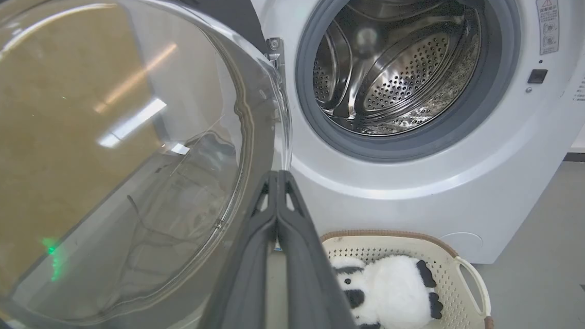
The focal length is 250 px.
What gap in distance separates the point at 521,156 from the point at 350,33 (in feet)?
1.661

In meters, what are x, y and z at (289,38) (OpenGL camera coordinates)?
(-0.005, 0.196, -0.390)

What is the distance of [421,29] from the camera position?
0.672 meters

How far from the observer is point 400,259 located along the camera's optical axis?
20.87 inches

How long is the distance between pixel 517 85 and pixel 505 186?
0.197m

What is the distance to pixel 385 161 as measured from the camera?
499mm

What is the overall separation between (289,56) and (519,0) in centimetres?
32.6

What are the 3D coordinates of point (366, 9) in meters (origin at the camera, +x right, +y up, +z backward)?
(0.196, 0.413, -0.667)

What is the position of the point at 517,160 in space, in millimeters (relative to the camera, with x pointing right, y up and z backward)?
(399, 8, -449)

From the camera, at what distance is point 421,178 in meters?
0.510

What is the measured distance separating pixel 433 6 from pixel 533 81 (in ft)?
1.187

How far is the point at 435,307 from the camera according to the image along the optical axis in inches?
18.90

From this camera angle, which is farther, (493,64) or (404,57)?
(404,57)

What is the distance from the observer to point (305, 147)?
0.502 meters

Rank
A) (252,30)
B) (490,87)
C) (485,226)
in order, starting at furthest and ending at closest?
(485,226), (490,87), (252,30)

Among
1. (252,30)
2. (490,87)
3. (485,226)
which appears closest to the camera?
(252,30)

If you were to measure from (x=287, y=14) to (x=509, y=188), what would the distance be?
1.688ft

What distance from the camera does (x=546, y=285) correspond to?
0.595m

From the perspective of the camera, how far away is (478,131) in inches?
17.61

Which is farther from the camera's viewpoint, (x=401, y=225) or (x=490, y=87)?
(x=401, y=225)

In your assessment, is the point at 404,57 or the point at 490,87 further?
the point at 404,57

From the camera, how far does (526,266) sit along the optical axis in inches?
25.20

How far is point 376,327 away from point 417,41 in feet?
2.330
